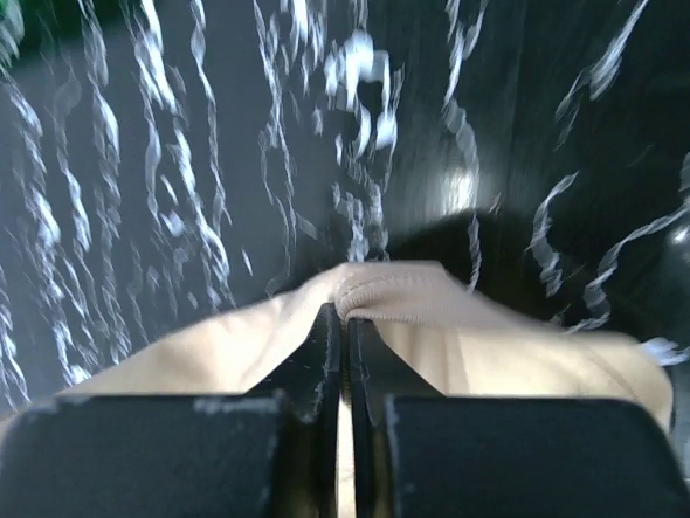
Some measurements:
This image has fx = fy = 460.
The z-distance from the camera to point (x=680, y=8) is 127 mm.
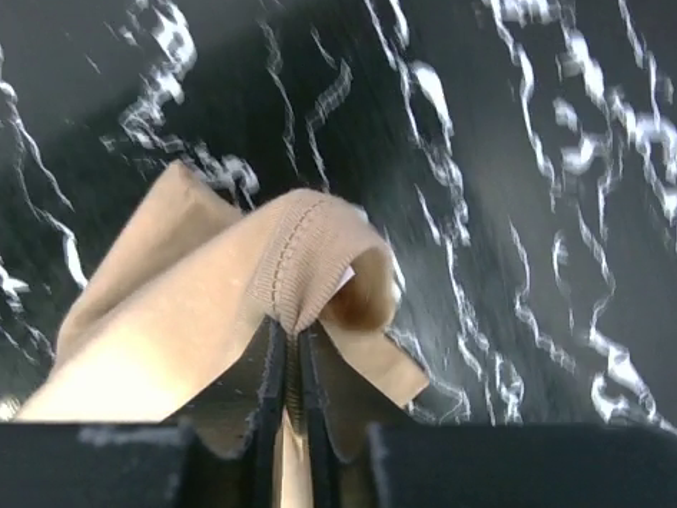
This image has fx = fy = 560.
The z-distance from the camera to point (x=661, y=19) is 268 mm.
